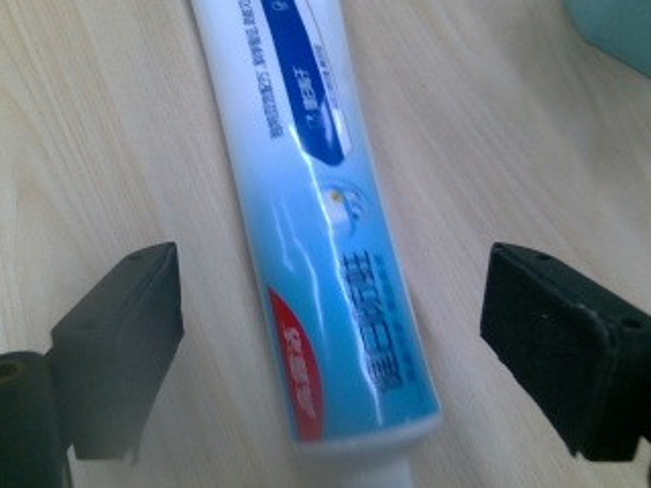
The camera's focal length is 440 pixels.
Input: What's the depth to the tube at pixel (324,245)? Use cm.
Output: It's 10.8 cm away.
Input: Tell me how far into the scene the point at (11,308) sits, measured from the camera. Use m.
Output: 0.128 m from the camera.
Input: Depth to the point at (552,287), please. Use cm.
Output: About 8.0 cm from the camera.
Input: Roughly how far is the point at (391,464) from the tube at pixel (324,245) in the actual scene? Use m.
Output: It's about 0.061 m.
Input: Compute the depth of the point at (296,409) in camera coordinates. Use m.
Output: Close to 0.104 m.
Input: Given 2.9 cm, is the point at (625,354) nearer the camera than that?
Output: Nope.
